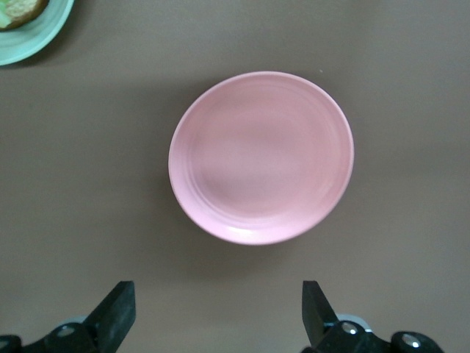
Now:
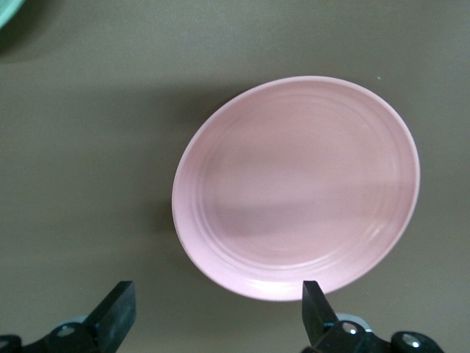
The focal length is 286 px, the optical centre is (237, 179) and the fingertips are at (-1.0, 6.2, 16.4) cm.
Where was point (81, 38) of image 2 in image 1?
[99, 47]
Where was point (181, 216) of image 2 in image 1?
[176, 179]
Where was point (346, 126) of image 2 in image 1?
[297, 108]
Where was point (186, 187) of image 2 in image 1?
[179, 156]
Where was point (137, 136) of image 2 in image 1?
[140, 121]
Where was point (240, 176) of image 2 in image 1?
[220, 148]
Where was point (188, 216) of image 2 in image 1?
[182, 179]
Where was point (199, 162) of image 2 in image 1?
[187, 138]
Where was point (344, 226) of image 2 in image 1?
[303, 186]
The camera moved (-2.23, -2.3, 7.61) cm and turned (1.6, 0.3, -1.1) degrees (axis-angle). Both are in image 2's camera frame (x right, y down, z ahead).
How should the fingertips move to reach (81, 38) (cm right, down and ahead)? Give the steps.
Match in image 1: (99, 47)
Lens distortion: small
Corrected for the turn = (99, 47) rotated by (-1.6, -0.3, 1.1) degrees = (101, 54)
Shift in x = 101 - 81 = 20 px
Pixels from centre = 101 - 237 = -136 px
Depth = (focal length * move right - pixels from centre * move ahead) / shift = (286 * (-2.23) - (-136) * 7.61) / 20 = (-637.78 - (-1034.96)) / 20 = 397.18 / 20 = 19.9 cm
Right of the camera ~ -11.1 cm
Down from the camera ~ -9.9 cm
From the fingertips = (right, down, depth) - fingertips = (-11.1, -9.9, 19.9) - (-1.0, 6.2, 16.4) = (-10.1, -16.1, 3.5) cm
If I closed now, would that point be between the fingertips? no
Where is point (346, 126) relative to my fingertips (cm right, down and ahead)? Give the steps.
Match in image 1: (297, 108)
Lens distortion: small
Corrected for the turn = (297, 108) rotated by (-1.6, -0.3, 1.1) degrees = (296, 118)
Shift in x = 296 - 346 = -50 px
Pixels from centre = 296 - 237 = 59 px
Depth = (focal length * move right - pixels from centre * move ahead) / shift = (286 * (-2.23) - 59 * 7.61) / (-50) = (-637.78 - 448.99) / (-50) = -1086.77 / (-50) = 21.7 cm
Right of the camera = (x - centre x) * depth / focal length = (346 - 237) * 21.7 / 286 = 8.3 cm
Down from the camera = (y - centre y) * depth / focal length = (126 - 179) * 21.7 / 286 = -4.0 cm
From the fingertips = (right, down, depth) - fingertips = (8.3, -4.0, 21.7) - (-1.0, 6.2, 16.4) = (9.3, -10.2, 5.3) cm
If I closed now, would that point be between the fingertips? no
